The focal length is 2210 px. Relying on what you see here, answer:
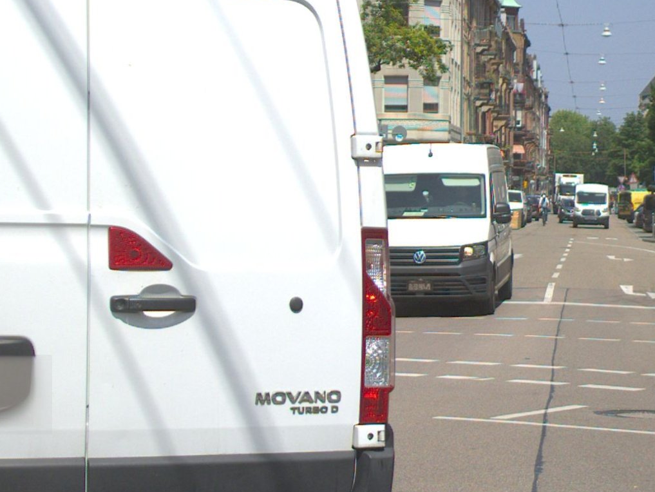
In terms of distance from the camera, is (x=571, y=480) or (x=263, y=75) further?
(x=571, y=480)

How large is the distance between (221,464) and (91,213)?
0.83 metres

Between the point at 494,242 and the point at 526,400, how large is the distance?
48.2 feet

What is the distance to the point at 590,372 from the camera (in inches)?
802

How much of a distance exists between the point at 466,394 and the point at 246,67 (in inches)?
449

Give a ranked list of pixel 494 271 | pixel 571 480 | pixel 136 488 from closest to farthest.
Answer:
pixel 136 488, pixel 571 480, pixel 494 271

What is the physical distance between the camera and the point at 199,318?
6.51 m

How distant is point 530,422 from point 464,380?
3.82 metres

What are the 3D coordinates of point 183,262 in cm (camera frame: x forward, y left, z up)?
(649, 42, -5)

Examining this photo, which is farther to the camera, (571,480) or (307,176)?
(571,480)

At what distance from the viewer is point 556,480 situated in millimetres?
12032

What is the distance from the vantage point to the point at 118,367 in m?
6.46

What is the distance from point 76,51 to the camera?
21.1 ft

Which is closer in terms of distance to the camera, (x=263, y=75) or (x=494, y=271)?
(x=263, y=75)

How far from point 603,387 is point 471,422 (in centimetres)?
367

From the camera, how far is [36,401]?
20.9 feet

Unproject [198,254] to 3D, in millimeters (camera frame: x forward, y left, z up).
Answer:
(6548, 381, -24)

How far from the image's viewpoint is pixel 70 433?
6416 millimetres

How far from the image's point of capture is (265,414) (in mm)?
6593

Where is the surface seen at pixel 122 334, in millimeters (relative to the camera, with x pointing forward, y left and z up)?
(6425, 595, -255)

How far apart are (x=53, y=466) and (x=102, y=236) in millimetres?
673

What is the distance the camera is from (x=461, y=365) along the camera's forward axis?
20916mm

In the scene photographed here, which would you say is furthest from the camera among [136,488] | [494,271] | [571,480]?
[494,271]
